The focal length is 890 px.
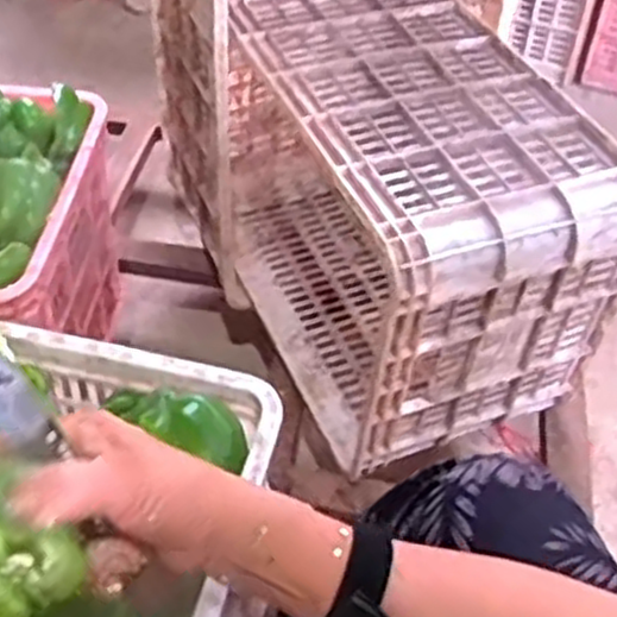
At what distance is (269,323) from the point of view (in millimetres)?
1124

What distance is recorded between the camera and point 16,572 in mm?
427

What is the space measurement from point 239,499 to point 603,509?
0.788 metres

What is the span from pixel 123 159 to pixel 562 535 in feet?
3.293

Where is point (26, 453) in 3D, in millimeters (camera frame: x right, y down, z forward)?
(-137, 71, 427)

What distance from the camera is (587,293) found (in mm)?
912

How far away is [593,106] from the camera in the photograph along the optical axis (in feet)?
4.954

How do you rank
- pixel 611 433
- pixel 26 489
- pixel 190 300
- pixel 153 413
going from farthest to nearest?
1. pixel 190 300
2. pixel 611 433
3. pixel 153 413
4. pixel 26 489

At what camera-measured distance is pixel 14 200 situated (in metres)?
0.852

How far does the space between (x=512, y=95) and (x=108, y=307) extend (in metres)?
0.545

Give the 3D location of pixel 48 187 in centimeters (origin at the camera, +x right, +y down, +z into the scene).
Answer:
(-26.5, -12.3, 88.7)

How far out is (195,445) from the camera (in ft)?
2.257

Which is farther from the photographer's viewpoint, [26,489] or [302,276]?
[302,276]

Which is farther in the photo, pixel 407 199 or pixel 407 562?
pixel 407 199

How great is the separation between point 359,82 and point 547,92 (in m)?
0.195

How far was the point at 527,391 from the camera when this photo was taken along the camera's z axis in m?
1.003

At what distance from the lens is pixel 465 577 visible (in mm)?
447

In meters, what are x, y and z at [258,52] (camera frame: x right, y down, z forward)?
(-0.054, -0.277, 0.956)

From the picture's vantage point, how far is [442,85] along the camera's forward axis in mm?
947

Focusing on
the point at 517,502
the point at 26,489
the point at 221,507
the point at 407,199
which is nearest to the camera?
the point at 26,489

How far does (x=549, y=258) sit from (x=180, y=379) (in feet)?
1.171

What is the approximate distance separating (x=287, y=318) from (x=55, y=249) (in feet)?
1.153

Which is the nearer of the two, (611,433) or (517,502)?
(517,502)
